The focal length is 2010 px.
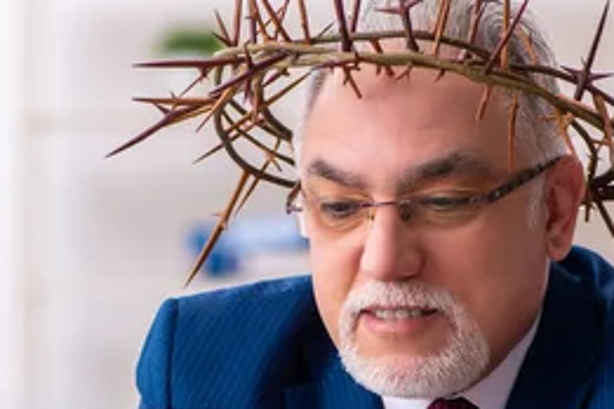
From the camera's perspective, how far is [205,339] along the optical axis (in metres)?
1.68

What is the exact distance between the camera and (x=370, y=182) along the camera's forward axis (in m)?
1.51

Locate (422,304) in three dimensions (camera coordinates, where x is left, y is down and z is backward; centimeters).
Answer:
(-9, 8, -151)

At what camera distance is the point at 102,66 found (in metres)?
5.08

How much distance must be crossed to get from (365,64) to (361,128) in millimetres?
48

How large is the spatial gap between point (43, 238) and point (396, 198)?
3662 mm

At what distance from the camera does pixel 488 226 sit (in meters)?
1.53

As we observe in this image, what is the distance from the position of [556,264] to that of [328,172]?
1.04 feet

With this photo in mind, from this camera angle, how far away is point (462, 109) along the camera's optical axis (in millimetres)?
1509

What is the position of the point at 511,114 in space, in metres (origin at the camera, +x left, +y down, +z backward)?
(-0.15, -0.07, -1.51)

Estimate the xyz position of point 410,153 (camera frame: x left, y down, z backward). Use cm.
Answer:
(-8, -4, -150)

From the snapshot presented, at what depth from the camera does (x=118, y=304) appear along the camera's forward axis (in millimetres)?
5068

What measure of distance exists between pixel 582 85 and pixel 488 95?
2.8 inches

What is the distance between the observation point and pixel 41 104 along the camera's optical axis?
507 cm

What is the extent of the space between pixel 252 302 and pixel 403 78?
30 centimetres

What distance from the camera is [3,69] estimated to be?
513 centimetres

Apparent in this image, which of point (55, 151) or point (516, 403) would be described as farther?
point (55, 151)

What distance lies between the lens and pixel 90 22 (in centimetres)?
509

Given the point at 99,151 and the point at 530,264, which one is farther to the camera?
the point at 99,151

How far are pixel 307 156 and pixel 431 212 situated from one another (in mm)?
108
